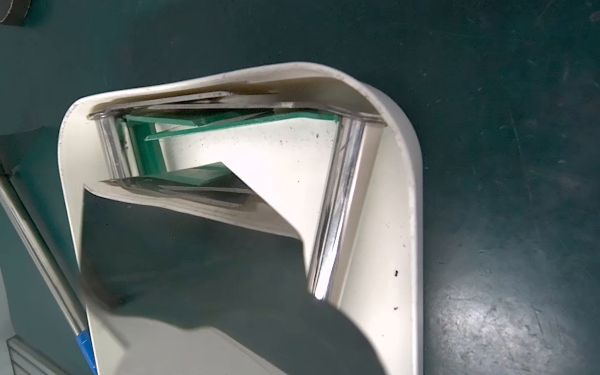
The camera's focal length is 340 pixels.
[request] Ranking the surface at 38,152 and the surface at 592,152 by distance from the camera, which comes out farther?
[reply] The surface at 38,152.
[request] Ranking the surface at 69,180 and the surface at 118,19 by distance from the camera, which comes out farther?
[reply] The surface at 118,19.
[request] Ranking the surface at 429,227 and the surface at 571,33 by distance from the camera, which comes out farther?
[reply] The surface at 429,227.
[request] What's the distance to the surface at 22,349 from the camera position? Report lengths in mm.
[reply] Around 518 millimetres.
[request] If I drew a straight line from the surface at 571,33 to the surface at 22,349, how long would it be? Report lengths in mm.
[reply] Around 771 millimetres.
